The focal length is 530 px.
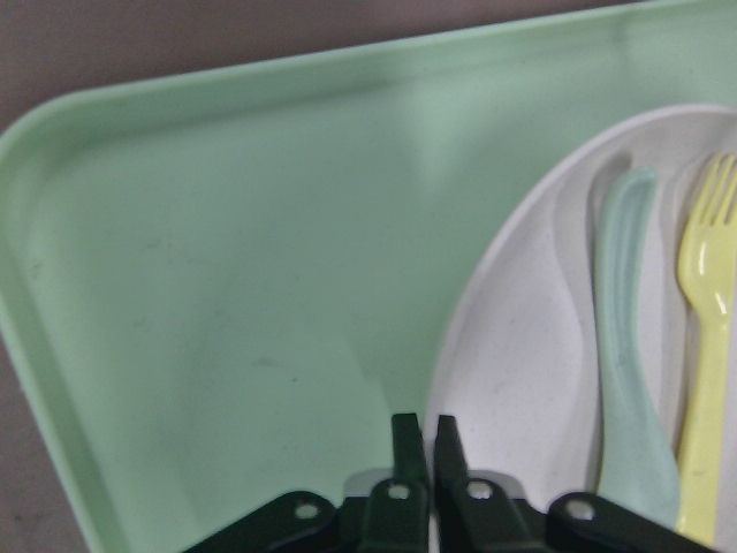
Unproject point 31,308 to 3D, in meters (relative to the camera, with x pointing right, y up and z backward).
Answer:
(-0.087, -0.008, -0.137)

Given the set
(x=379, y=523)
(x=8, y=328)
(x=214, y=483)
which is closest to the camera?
(x=379, y=523)

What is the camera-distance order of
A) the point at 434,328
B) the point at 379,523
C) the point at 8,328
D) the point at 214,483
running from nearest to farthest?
the point at 379,523 < the point at 8,328 < the point at 214,483 < the point at 434,328

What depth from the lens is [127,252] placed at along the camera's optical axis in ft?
0.48

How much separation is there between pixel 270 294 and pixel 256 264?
0.01 m

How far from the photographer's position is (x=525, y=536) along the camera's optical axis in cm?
9.9

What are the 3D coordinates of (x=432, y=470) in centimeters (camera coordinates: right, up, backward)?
(1.5, -4.9, -13.6)

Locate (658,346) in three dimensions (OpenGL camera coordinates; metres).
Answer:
(0.105, -0.025, -0.196)

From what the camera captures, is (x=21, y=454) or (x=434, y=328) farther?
(x=434, y=328)

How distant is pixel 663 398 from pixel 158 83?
0.20 m

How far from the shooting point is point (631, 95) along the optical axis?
216 mm

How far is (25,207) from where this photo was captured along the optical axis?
5.36 inches

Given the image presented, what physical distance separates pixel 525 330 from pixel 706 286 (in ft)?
0.26

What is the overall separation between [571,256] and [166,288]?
0.421 ft

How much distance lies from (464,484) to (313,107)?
11.7cm

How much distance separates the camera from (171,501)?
0.15m

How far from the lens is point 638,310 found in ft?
0.62

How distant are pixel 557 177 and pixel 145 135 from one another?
0.407 ft

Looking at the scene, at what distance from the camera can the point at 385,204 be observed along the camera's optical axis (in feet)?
0.58

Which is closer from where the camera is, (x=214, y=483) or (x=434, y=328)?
(x=214, y=483)

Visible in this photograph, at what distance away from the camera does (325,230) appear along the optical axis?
0.17 meters

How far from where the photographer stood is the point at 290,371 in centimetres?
16.6

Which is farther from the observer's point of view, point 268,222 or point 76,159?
point 268,222
